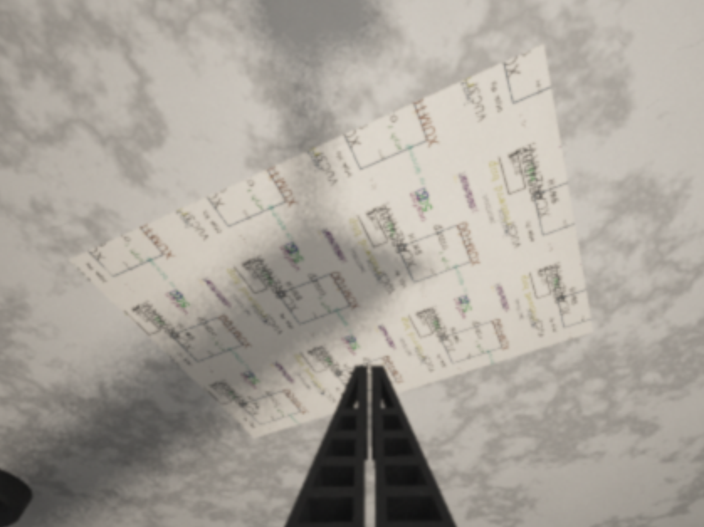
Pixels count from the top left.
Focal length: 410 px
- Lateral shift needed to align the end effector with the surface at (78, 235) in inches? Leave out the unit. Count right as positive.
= -6.9
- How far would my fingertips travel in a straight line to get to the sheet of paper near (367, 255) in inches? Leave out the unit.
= 4.5
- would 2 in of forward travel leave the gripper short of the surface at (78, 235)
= Yes
